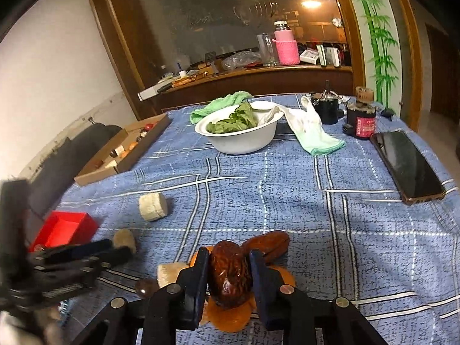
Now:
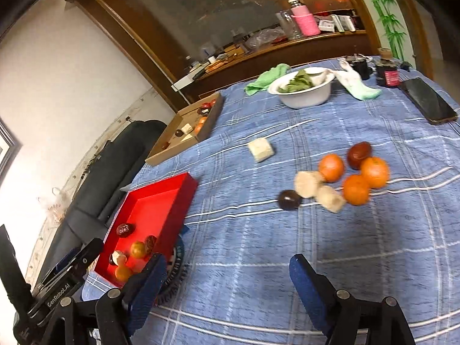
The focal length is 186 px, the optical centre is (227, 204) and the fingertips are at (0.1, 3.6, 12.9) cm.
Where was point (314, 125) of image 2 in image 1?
[225, 187]
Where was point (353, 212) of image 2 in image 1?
[219, 334]
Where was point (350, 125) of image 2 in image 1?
[272, 196]
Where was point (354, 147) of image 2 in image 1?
[260, 236]
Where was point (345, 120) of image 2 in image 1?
[266, 187]
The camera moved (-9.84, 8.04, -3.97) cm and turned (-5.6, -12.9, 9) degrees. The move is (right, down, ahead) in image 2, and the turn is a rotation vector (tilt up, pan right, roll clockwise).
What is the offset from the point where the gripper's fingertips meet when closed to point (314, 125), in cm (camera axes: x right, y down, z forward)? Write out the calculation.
Same point in image 1: (225, 187)
Lens distortion: too large to triangulate
Estimated depth ≈ 25.7 cm
Right of the camera ≈ 14.1 cm
Down from the camera ≈ -12.7 cm
Offset = (right, down, depth) - fingertips = (14.1, -12.7, 25.7) - (0.1, 3.6, 12.9) = (14.0, -16.3, 12.8) cm
Between the fingers? no
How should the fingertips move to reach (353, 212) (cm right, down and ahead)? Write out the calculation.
Same point in image 1: (219, 334)
Lens distortion: too large to triangulate
Estimated depth ≈ 16.8 cm
Right of the camera ≈ 13.6 cm
Down from the camera ≈ 0.8 cm
Offset = (right, down, depth) - fingertips = (13.6, 0.8, 16.8) - (0.1, 3.6, 12.9) = (13.5, -2.8, 3.9) cm
Between the fingers? no
